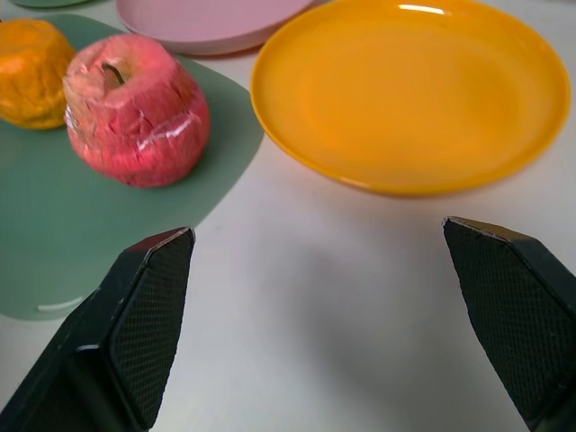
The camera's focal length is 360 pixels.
(1) Tell me the distance from the camera to the spot at pixel <113, 337>. Use centimeters.
Solution: 6
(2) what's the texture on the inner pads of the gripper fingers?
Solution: They're covered in a fine grid-like texture.
(3) For this image, determine the depth of the apple at <136, 110>. Use centimeters.
Solution: 17
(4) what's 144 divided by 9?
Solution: 16
(5) Distance of the spot at pixel <146, 278> relative to the spot at pixel <319, 242>, in centimeters?
Solution: 13
(6) how far between the spot at pixel <437, 47> and the apple at <136, 110>
Use centimeters.
Solution: 23
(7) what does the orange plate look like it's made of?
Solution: Glossy plastic, by the look of it
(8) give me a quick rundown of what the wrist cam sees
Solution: A white surface with an orange plate at the upper right and part of a pink one at the top. On the left, a red fake-looking apple and a yellow-orange item sit on a flat green piece. Two dark gripper fingers come in from the bottom corners.
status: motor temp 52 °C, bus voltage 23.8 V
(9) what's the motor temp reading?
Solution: The motor temp is 52 °C.
